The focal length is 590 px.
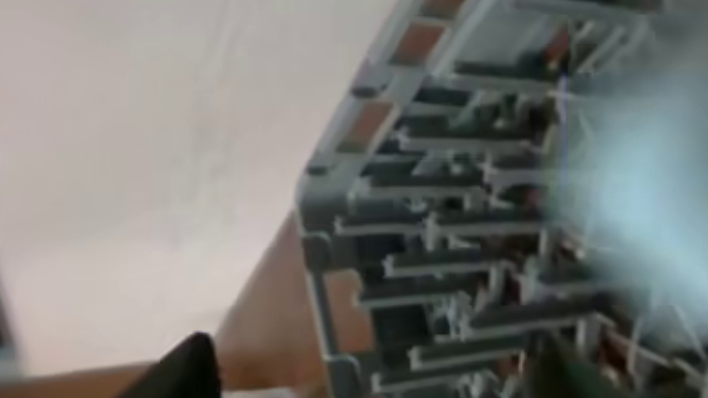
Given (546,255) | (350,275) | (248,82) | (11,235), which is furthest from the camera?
(11,235)

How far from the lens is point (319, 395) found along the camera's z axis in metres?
0.702

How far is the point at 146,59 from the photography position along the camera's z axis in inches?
18.44

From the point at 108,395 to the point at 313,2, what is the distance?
1.144m

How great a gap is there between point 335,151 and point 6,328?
842 mm

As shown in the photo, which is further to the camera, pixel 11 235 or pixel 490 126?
pixel 11 235

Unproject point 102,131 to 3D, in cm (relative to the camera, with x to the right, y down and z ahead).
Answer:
(-23.3, -6.3, 54.6)

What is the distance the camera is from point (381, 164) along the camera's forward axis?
1.384 feet

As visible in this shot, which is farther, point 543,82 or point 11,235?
point 11,235

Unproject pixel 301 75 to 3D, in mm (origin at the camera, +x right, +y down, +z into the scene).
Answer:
(-47, -112, 526)

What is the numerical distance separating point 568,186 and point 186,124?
0.372 m

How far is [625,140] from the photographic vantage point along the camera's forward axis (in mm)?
278

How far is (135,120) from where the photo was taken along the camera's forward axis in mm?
541

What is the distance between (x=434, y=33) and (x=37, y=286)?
0.751 m

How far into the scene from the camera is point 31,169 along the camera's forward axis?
58.2 cm

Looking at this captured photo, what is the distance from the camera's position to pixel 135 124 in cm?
54.4

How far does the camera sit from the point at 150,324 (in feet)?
3.573

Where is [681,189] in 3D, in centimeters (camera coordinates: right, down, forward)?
(14.1, -0.4, 25.3)

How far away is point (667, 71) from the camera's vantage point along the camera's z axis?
0.255 meters

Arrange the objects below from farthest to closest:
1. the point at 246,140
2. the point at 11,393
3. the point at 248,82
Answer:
the point at 11,393, the point at 246,140, the point at 248,82

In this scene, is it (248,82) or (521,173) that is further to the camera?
(248,82)

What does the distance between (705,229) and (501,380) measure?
0.578ft

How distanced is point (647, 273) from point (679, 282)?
16 mm
